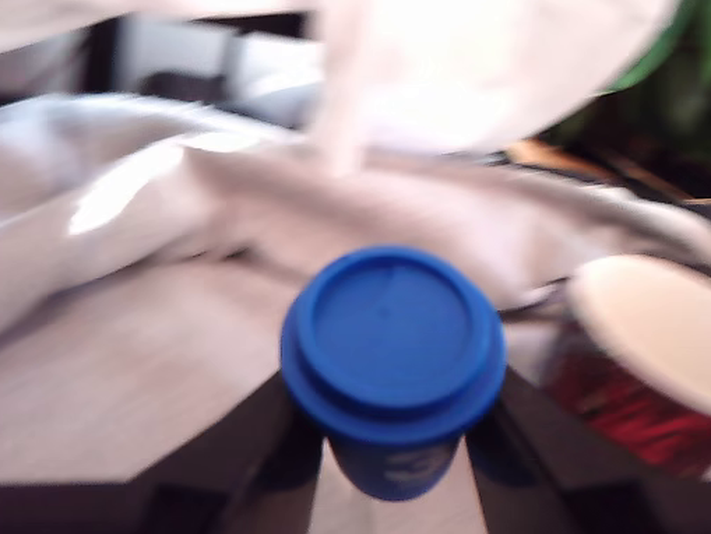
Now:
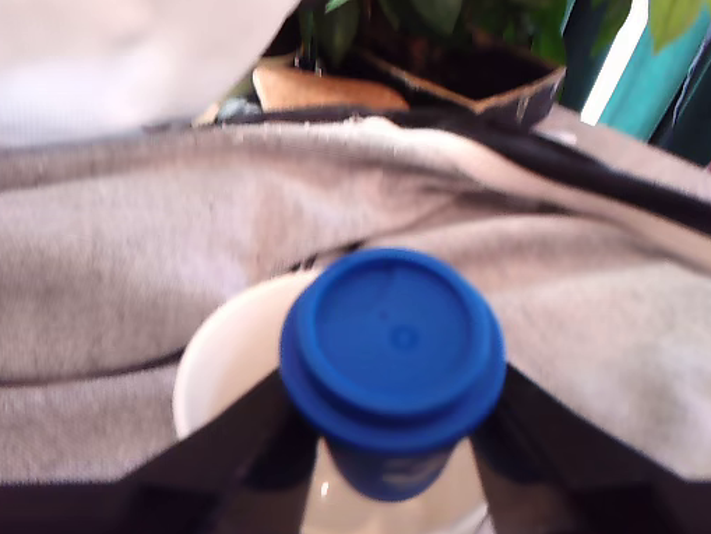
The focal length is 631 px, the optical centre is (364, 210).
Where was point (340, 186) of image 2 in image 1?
[585, 233]
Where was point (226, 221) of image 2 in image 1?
[511, 233]
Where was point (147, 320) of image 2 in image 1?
hidden
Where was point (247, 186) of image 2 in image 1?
[521, 214]
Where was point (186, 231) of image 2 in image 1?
[490, 229]
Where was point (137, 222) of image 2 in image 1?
[463, 213]
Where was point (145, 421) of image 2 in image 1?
hidden
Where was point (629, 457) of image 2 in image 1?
on the gripper
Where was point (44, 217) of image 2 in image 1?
[412, 192]
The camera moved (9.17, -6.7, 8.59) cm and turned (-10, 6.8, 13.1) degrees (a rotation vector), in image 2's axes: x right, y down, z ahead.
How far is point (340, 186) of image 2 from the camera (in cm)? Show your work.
In image 1: (585, 233)
Lens distortion: small
Without the rotation = (585, 233) rotated by (10, -6.8, -13.1) degrees = (494, 83)
Disparity in x = 494 - 340 = 154 px
Pixels from centre = 494 - 364 = 130 px
Depth = (focal length · move right - pixels from centre · move ahead) / disparity = (631 · 9.17 - 130 · 8.59) / 154 = (5786.27 - 1116.7) / 154 = 4669.57 / 154 = 30.3 cm
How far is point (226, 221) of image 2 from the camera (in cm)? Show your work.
In image 1: (511, 233)
Lens distortion: small
Without the rotation = (511, 233) rotated by (10, -6.8, -13.1) degrees = (424, 98)
Disparity in x = 424 - 226 = 198 px
Pixels from centre = 424 - 364 = 60 px
Depth = (focal length · move right - pixels from centre · move ahead) / disparity = (631 · 9.17 - 60 · 8.59) / 198 = (5786.27 - 515.4) / 198 = 5270.87 / 198 = 26.6 cm
